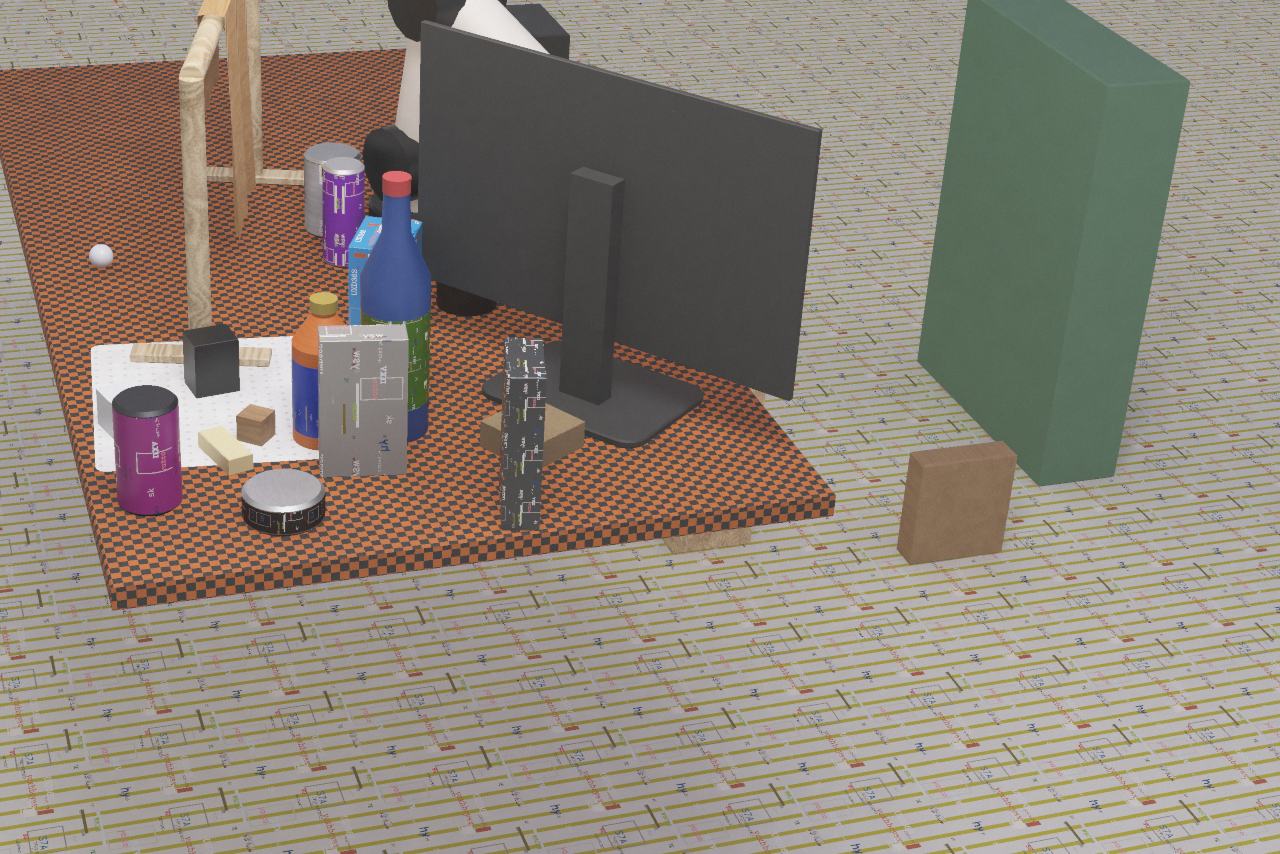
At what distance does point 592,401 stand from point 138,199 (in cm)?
81.5

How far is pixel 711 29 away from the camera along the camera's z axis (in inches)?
249.25

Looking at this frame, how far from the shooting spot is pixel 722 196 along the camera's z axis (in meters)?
2.329

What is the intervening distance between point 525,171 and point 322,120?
87.4 cm

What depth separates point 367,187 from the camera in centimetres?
303.5

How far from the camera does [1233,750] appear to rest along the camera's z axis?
3.413m

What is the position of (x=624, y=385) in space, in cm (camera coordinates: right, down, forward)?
(-1.8, -4.8, 254.5)

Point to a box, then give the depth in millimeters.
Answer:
[362, 400], 2299 millimeters

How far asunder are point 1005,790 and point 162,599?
1.569 m

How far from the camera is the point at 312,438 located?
2.379m

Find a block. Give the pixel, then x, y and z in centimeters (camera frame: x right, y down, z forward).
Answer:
(225, 450), at (-44.2, 2.5, 233.2)

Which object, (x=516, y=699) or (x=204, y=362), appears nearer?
(x=204, y=362)

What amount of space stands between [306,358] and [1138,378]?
259.6cm

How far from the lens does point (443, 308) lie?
2.707 metres

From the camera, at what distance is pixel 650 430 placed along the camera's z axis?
2.454 m

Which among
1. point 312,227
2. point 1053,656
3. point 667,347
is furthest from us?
point 1053,656

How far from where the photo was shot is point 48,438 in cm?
402.6

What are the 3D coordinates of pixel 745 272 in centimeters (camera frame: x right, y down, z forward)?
(11.3, -16.6, 235.0)

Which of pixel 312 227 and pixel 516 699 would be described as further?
pixel 516 699
